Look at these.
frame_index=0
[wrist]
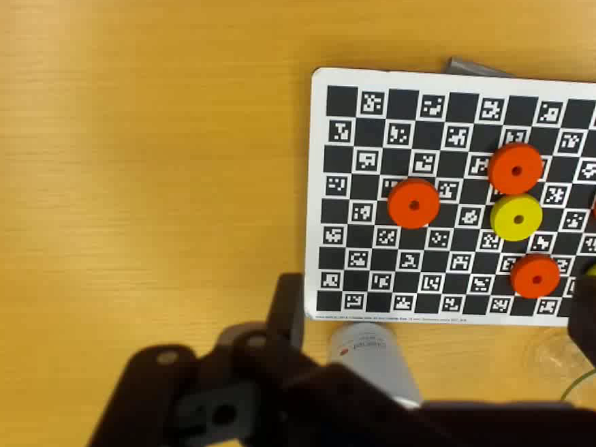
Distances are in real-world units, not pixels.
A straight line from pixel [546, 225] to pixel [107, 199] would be 327 mm long.
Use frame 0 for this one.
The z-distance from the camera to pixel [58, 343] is 434 mm.
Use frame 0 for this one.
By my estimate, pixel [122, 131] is 360 mm from the camera.
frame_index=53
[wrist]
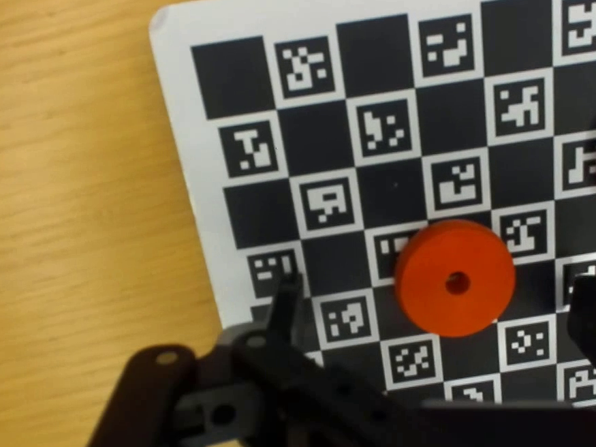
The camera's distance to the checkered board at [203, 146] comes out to 148 mm.
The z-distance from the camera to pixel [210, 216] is 154 mm.
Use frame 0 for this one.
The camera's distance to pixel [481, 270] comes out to 381 mm.
